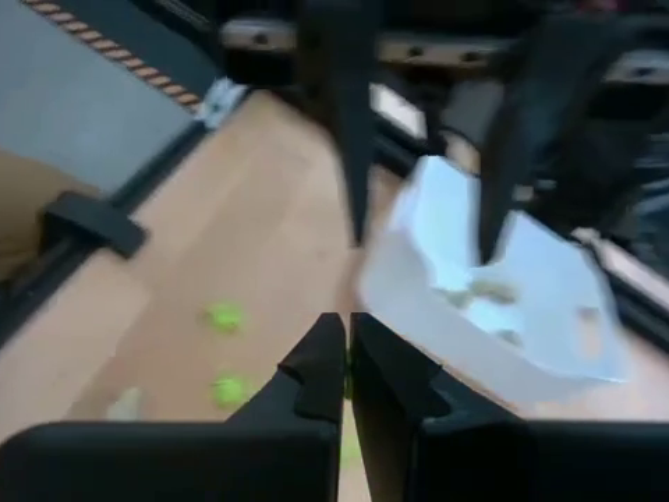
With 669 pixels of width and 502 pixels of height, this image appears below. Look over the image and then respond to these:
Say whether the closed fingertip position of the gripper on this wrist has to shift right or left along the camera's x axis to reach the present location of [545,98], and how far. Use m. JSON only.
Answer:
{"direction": "right", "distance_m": 0.066}

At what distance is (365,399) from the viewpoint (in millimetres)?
85

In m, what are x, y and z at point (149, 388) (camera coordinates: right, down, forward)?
(-0.101, 0.075, 0.240)

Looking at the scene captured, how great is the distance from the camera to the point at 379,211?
45.0cm

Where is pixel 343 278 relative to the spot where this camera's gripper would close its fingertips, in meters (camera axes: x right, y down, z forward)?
(0.005, 0.003, 0.260)

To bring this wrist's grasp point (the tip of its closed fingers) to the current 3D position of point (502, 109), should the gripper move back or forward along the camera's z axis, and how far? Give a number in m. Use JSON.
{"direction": "forward", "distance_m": 0.051}

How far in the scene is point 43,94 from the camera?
55.53 inches

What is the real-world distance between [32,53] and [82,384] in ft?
5.713

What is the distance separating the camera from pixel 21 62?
144.5 cm

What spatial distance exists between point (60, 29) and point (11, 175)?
178.7cm

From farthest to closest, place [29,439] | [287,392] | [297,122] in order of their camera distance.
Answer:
[297,122] → [287,392] → [29,439]

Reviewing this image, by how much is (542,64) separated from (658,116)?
7.0 cm

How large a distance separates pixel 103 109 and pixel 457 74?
1.628 m

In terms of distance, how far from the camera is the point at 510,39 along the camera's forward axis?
16.9 cm

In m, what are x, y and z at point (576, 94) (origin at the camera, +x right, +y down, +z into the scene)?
(0.080, -0.052, 0.157)

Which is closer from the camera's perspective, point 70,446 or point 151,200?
point 70,446

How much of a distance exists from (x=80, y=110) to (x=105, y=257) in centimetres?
144.9

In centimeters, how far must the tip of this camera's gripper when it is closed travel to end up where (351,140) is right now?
7.0

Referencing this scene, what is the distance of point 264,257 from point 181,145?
0.396 ft

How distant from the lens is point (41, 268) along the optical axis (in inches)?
9.77

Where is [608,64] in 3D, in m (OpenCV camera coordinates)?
(0.088, -0.060, 0.153)

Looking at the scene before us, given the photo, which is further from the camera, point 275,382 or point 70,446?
point 275,382

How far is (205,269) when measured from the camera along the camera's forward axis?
30.5 cm

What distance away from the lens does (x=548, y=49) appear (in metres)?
0.149

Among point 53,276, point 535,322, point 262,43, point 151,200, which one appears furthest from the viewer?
point 535,322

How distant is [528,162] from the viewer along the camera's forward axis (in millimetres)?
151

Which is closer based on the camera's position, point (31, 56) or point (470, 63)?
point (470, 63)
